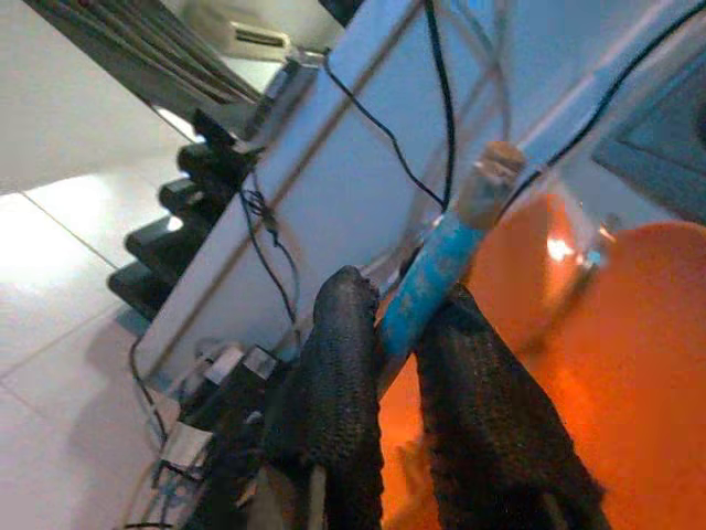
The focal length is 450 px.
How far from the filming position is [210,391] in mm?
555

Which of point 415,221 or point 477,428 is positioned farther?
point 415,221

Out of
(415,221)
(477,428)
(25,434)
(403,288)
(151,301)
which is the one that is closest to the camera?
(477,428)

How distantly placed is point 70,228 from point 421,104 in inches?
29.55

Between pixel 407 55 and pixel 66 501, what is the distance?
64.9 cm

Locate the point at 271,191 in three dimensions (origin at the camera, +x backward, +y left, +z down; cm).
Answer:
(-50.2, 9.3, -8.3)

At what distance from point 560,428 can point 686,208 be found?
0.212 m

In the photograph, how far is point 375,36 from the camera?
412 mm

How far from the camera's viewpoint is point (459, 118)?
0.435 m

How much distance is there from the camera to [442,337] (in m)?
0.075

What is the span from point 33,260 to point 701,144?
2.987ft

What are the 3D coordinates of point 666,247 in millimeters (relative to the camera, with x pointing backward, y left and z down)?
(-175, -124, -7)

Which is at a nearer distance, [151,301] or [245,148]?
[245,148]

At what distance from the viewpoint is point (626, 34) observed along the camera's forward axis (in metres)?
0.389

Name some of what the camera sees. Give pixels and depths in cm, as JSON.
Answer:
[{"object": "blue handle", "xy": [432, 282], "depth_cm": 7.8}]

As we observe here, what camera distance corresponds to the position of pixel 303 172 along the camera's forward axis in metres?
0.487

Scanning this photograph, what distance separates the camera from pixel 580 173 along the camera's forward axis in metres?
0.357

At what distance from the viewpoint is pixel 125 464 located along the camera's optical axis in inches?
24.13
